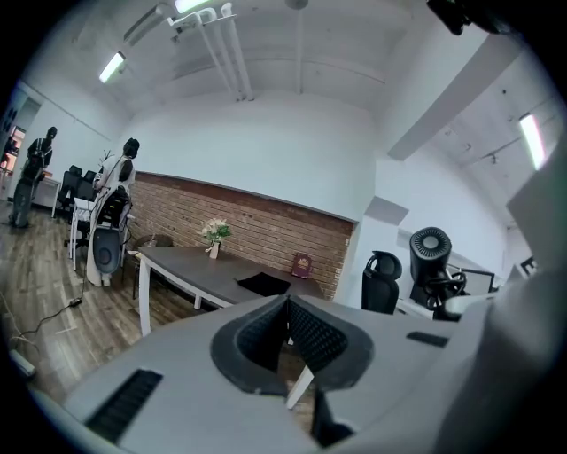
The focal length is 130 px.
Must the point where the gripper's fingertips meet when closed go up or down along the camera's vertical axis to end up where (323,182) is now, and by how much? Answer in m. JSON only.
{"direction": "up", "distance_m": 0.505}

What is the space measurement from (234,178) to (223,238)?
0.668 metres

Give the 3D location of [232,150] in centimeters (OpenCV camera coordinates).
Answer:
(-62.2, -90.6, 139.0)

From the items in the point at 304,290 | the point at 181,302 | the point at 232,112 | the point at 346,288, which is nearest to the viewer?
the point at 304,290

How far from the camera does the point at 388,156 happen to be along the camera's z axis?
1061mm

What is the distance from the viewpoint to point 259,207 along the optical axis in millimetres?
1426

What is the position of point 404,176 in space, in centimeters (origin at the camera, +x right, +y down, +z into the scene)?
(118.3, -51.0, 102.3)

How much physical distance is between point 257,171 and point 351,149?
1.085 meters

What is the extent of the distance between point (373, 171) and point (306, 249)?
102.1 centimetres

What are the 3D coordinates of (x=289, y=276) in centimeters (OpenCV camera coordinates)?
(3.5, 44.8, 117.8)

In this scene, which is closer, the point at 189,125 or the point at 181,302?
the point at 181,302

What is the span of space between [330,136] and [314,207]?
0.903 m

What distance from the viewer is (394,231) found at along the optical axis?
1.114 metres

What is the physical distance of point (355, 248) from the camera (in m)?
1.155

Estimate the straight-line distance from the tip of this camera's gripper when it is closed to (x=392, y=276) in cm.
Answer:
85.4

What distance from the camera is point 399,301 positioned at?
3.209 ft

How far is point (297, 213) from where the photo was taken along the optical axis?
1397mm

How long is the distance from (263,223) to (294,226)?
0.329 metres

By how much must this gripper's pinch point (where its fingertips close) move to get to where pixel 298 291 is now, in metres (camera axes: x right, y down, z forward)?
(0.078, 0.381, 0.742)

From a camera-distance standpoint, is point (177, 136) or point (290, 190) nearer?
point (290, 190)

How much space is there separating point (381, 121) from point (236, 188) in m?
2.006

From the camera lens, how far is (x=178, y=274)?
539 mm

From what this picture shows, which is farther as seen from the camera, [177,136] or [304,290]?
[177,136]

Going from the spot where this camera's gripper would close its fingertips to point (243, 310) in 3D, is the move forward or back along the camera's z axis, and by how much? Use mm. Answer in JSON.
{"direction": "back", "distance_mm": 31}

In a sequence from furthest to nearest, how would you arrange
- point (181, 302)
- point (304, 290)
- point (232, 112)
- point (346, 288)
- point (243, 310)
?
1. point (232, 112)
2. point (181, 302)
3. point (346, 288)
4. point (304, 290)
5. point (243, 310)

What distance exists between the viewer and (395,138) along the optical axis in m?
0.932

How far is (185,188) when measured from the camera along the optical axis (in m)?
1.518
